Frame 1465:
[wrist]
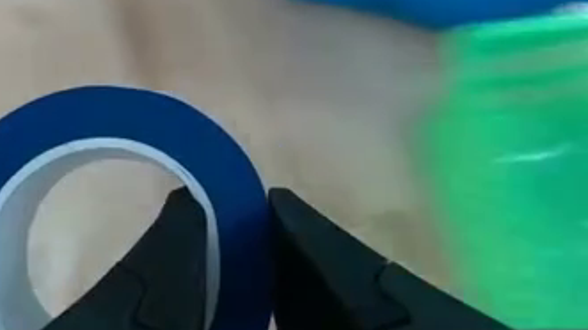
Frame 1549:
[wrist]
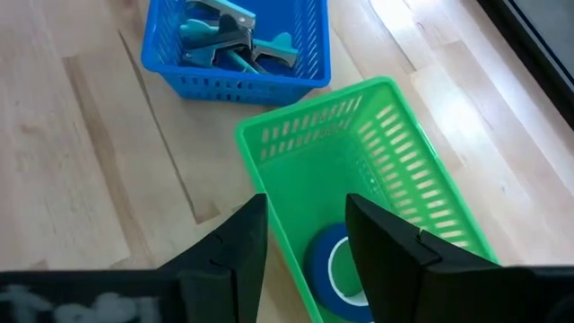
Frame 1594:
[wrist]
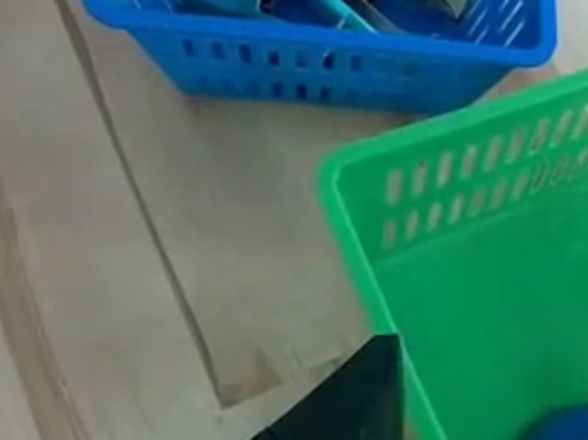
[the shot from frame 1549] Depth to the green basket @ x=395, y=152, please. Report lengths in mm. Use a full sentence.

The picture puts the green basket @ x=395, y=152 at a depth of 209 mm.

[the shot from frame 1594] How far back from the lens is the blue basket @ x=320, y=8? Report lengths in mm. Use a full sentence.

The blue basket @ x=320, y=8 sits 223 mm from the camera.

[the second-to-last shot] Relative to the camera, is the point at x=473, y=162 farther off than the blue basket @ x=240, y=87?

yep

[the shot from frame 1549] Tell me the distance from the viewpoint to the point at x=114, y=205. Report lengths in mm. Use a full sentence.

Along the camera's viewing axis, the point at x=114, y=205 is 192 mm out.

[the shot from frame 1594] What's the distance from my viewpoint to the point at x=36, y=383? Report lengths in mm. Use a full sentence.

The point at x=36, y=383 sits 207 mm from the camera.

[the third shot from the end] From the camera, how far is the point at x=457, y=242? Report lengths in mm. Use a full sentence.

Relative to the camera, the point at x=457, y=242 sits at a depth of 215 mm.

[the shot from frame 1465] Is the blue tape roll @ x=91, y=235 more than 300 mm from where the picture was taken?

nope

